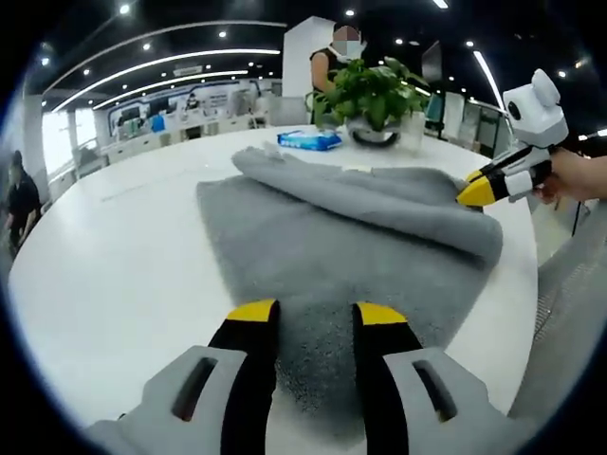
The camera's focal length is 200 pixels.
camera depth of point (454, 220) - 5.8 inches
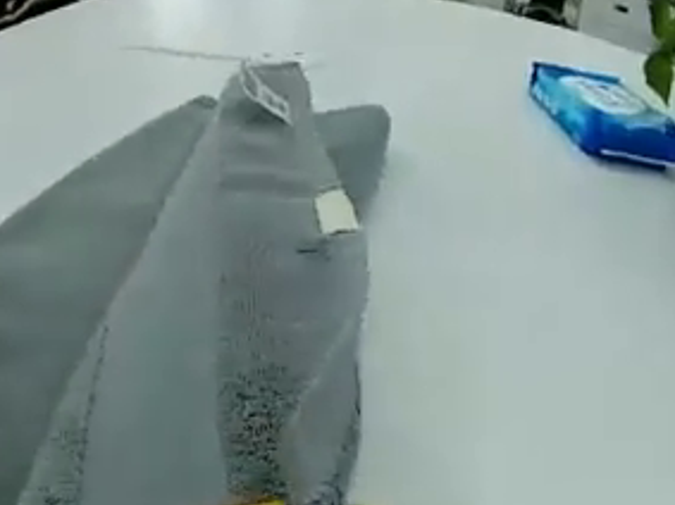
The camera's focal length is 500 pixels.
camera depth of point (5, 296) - 8.3 inches
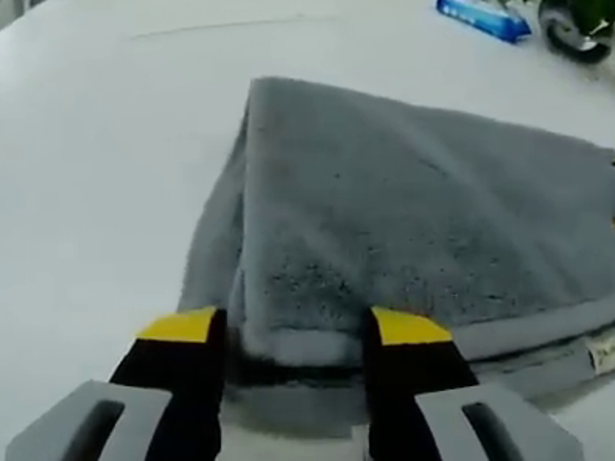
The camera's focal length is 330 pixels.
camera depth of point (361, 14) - 16.0 inches
